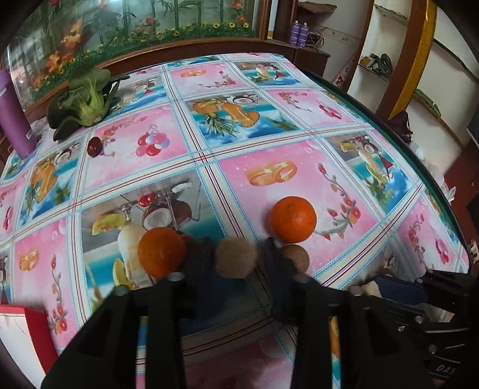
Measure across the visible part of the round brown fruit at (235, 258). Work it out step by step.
Physical size ≈ 2.7 cm
Opposite edges: (235, 279), (237, 236)
Apparent size = √((237 - 235)² + (279 - 236)²) = 43 px
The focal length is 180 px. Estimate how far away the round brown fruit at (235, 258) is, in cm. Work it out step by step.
Distance from the camera = focal length · physical size / apparent size = 180 · 2.7 / 43 = 11.3 cm
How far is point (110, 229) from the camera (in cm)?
12.6
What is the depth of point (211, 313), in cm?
10.1
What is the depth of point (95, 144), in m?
0.166
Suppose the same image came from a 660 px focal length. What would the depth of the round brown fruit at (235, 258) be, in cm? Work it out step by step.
Distance from the camera = focal length · physical size / apparent size = 660 · 2.7 / 43 = 41.4 cm
